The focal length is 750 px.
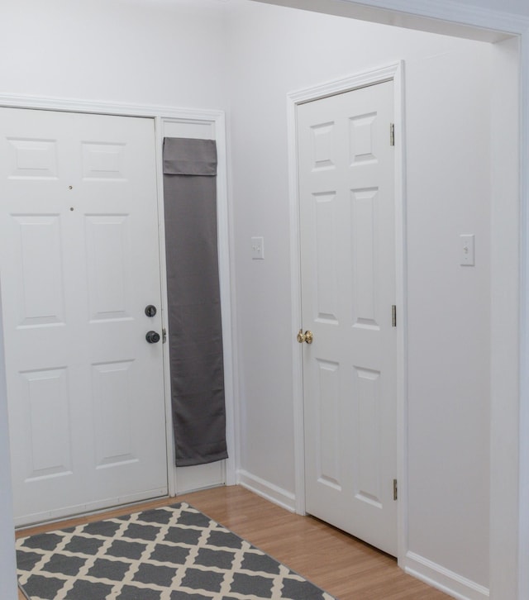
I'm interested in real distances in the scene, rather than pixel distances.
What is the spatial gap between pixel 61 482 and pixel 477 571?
206 centimetres

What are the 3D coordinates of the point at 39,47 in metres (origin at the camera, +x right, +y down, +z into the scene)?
(-1.07, -1.20, 3.56)

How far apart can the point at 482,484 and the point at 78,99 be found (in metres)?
2.56

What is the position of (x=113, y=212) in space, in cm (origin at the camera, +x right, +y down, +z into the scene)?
(-77, -44, 382)

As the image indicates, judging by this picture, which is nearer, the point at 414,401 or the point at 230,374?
the point at 414,401

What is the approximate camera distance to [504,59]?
7.91ft

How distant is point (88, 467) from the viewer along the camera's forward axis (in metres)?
3.83

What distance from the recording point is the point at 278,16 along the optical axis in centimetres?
366

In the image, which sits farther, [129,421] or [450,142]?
[129,421]

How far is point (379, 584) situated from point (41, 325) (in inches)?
78.0

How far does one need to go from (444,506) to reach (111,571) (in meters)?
1.40

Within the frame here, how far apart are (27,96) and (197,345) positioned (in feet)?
5.00

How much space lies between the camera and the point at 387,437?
10.4 ft

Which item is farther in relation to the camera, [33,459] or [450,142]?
[33,459]

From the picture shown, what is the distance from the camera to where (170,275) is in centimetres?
397

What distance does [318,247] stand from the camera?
3.50 metres

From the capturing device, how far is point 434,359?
9.50 ft

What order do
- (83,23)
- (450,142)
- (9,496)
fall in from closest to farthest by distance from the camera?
1. (9,496)
2. (450,142)
3. (83,23)

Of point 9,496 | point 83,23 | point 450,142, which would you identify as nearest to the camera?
point 9,496

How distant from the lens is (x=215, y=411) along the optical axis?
414 cm

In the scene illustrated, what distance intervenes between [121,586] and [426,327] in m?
1.60

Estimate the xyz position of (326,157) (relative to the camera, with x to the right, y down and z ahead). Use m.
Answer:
(0.28, -0.65, 3.40)

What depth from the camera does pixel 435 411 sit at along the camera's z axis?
291 cm
